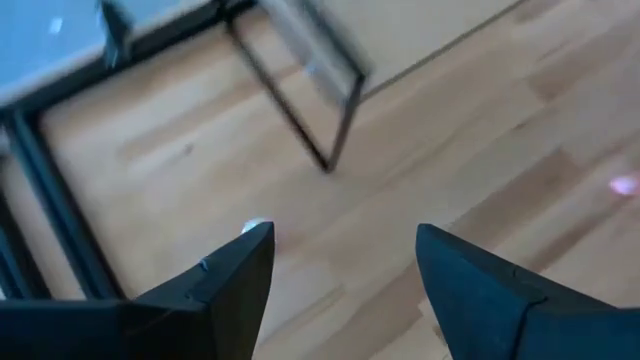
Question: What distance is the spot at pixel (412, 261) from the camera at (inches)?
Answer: 12.7

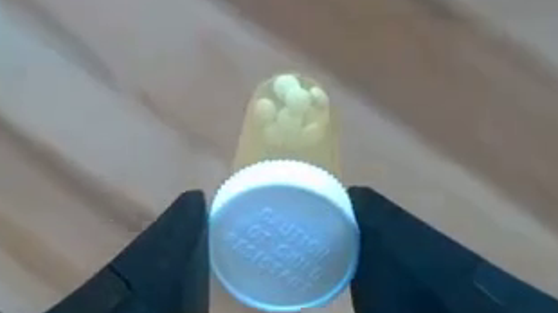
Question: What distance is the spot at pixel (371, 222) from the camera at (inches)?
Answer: 3.6

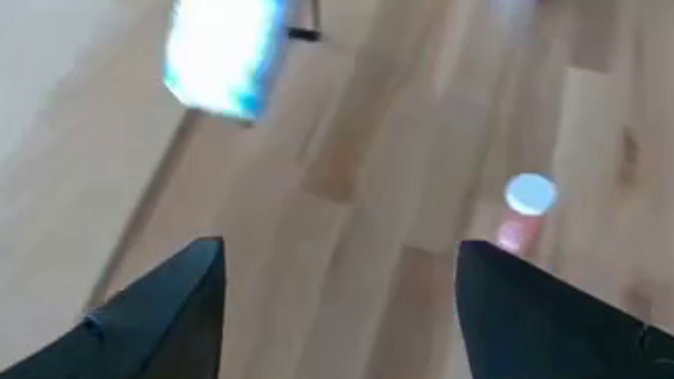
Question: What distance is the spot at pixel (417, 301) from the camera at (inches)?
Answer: 17.5

